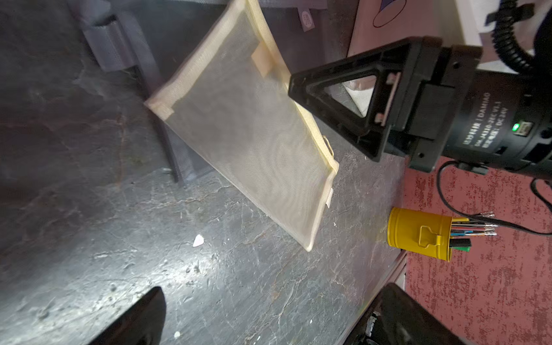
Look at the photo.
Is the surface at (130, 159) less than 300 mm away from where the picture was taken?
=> yes
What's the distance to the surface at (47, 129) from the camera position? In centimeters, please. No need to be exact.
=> 10
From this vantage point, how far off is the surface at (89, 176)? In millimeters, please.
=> 117
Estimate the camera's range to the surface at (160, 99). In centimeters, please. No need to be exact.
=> 12
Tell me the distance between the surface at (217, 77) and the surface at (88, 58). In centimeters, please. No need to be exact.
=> 7
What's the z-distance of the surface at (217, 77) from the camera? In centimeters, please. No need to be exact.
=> 16
